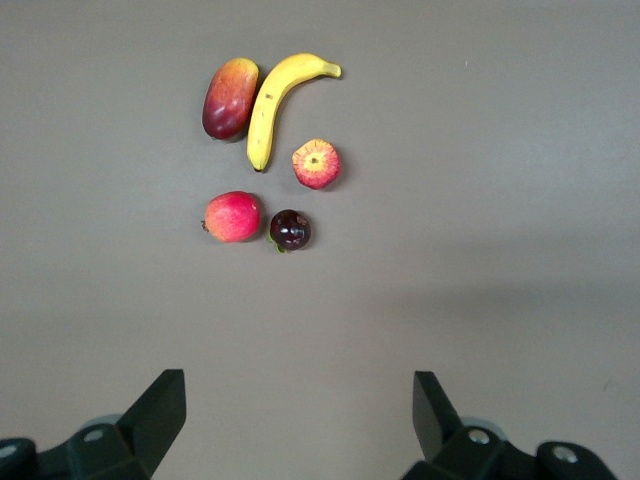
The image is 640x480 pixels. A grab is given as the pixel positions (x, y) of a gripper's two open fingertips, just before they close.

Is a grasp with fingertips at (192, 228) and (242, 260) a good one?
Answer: No

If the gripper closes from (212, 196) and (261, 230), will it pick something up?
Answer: Yes

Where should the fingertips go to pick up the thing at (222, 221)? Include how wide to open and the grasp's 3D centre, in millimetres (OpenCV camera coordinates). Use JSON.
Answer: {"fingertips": [[231, 186], [238, 247]], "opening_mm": 90, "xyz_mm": [-130, -40, 571]}

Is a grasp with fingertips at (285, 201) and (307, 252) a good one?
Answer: Yes

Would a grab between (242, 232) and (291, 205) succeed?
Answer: No

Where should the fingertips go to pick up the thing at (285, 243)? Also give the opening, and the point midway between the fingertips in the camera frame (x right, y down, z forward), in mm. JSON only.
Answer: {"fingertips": [[282, 203], [300, 254]], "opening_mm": 81, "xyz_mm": [-47, -22, 581]}

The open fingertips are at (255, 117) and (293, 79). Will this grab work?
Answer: No

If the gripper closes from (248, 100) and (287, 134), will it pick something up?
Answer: Yes

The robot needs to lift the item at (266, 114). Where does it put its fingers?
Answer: [[254, 87], [290, 115]]

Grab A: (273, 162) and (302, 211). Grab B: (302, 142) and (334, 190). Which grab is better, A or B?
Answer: B

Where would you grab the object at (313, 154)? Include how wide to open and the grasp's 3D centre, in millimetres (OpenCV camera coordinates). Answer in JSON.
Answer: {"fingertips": [[297, 188], [339, 143]], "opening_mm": 87, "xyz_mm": [-7, -112, 558]}

